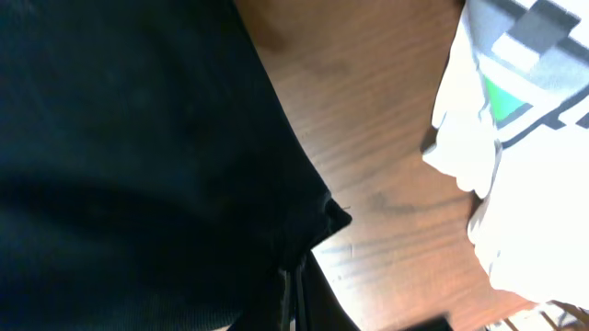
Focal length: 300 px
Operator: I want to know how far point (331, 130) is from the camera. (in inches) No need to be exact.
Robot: It's about 7 in away.
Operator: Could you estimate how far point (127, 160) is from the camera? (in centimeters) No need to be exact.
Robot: That's 16 cm.
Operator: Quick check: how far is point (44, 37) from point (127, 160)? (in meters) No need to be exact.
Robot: Around 0.07 m, point to point.
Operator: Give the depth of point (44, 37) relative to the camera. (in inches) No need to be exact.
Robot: Approximately 5 in.
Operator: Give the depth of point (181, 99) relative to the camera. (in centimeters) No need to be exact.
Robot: 15 cm, roughly.
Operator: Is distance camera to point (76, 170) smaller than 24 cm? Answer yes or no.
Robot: yes
